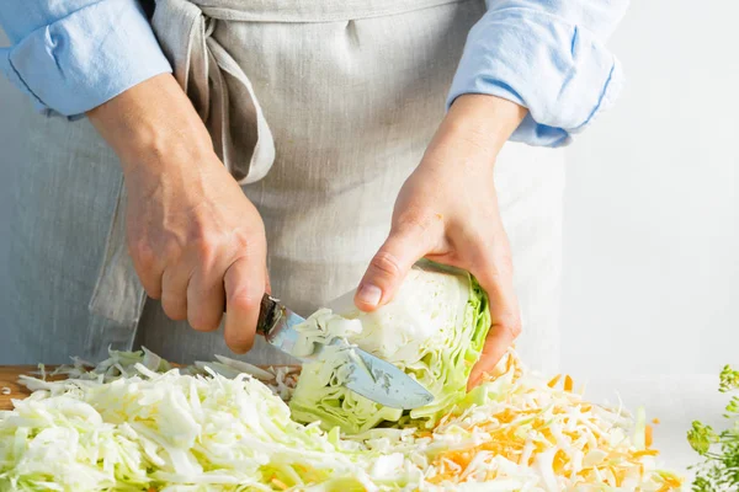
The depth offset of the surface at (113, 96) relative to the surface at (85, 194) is -7.3 in.
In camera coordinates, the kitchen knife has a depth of 37.7 in.
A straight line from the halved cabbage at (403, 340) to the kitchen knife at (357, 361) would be 1.3 in long.
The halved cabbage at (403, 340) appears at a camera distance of 38.0 in.
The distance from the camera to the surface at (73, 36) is 41.2 in.
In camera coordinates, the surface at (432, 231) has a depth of 39.0 in.
